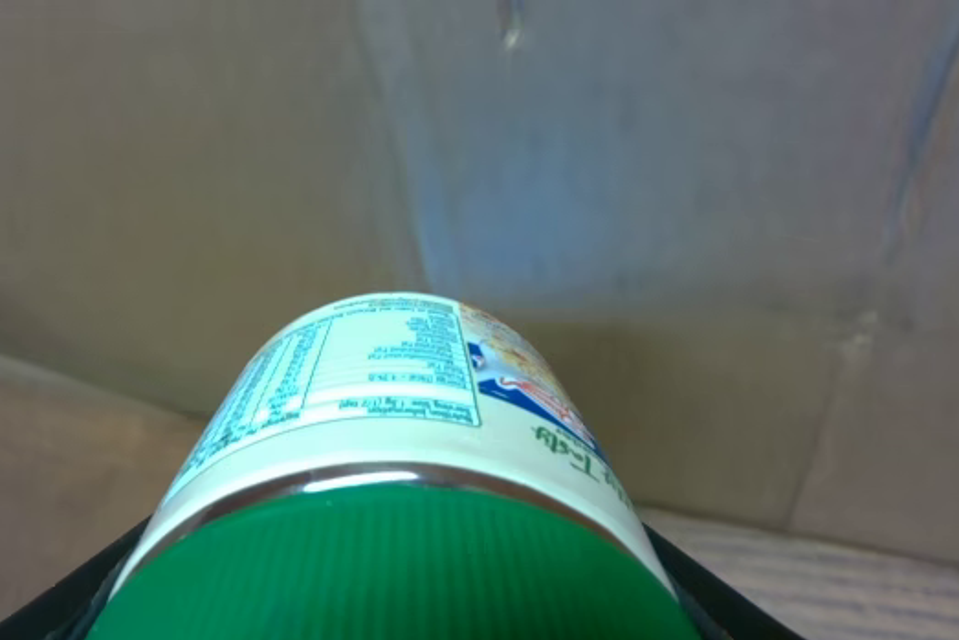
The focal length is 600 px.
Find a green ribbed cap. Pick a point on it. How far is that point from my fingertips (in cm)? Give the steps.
Where the fingertips would meet: at (401, 546), depth ≈ 9.5 cm
Green ribbed cap: at (396, 571), depth ≈ 5.5 cm
Ahead = object depth − fingertip depth = 5.5 − 9.5 = -4.0 cm
Right of the fingertips ≈ 0.0 cm
Down from the fingertips ≈ -1.2 cm
Distance = √(ahead² + right² + down²) = √((-4.0)² + 0.0² + (-1.2)²) = 4.2 cm
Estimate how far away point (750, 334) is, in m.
0.196
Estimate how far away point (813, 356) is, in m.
0.191
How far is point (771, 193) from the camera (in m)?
0.163
